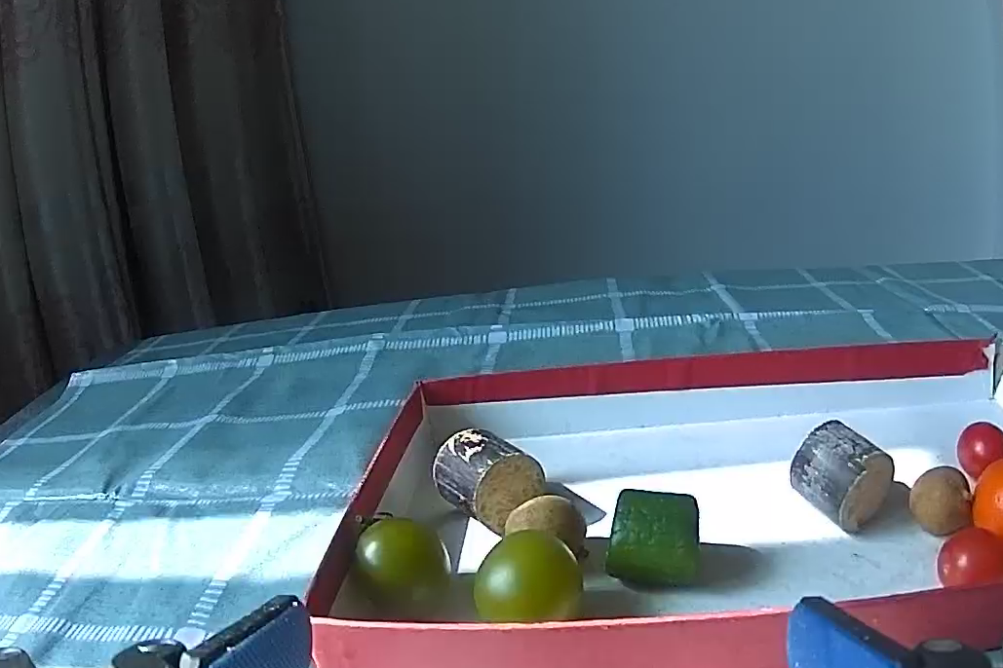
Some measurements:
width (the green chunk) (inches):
1.2
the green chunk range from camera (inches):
9.2
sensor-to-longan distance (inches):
9.7
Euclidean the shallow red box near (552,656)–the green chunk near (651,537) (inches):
2.3
